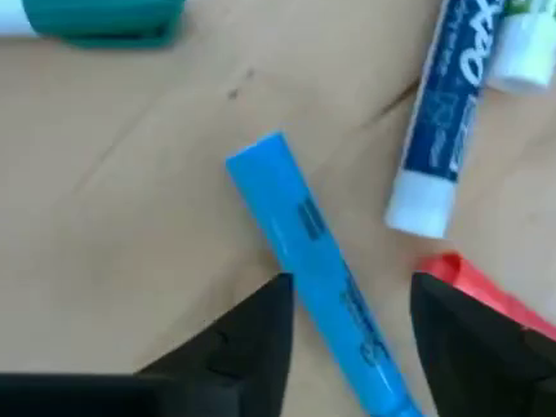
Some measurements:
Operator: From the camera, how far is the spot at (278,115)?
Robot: Seen from the camera, the spot at (278,115) lies at a depth of 12.2 centimetres.
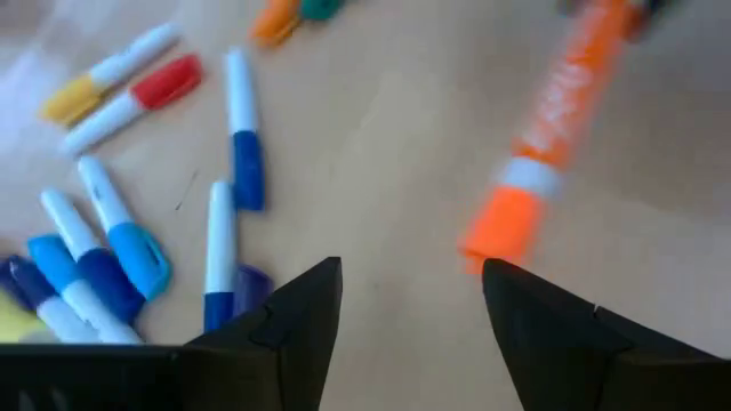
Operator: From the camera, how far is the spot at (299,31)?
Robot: Seen from the camera, the spot at (299,31) lies at a depth of 18.3 centimetres.
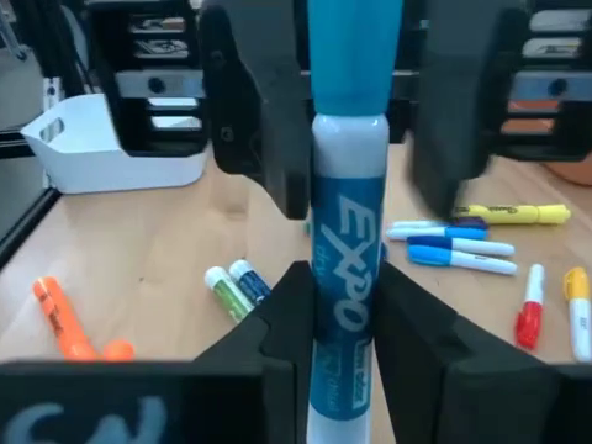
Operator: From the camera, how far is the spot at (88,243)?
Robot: Seen from the camera, the spot at (88,243) lies at a depth of 40.7 centimetres.
